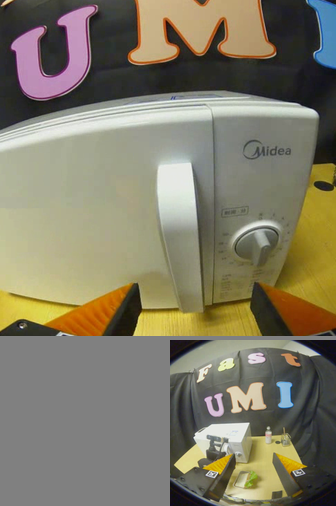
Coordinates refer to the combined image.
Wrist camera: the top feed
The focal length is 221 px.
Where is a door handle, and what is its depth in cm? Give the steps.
Location: (179, 236)
Opposite edges: (162, 239), (199, 236)
Apparent size = sqrt((199 - 162)**2 + (239 - 236)**2) = 37 px
Physical size ~ 2.0 cm
Distance from the camera = focal length * physical size / apparent size = 221 * 2.0 / 37 = 11.9 cm
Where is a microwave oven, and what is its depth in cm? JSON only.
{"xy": [96, 198], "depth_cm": 14.1}
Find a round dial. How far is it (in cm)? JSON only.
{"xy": [257, 243], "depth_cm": 15.6}
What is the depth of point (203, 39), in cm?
40.8
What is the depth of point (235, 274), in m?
0.197
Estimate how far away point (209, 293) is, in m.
0.214
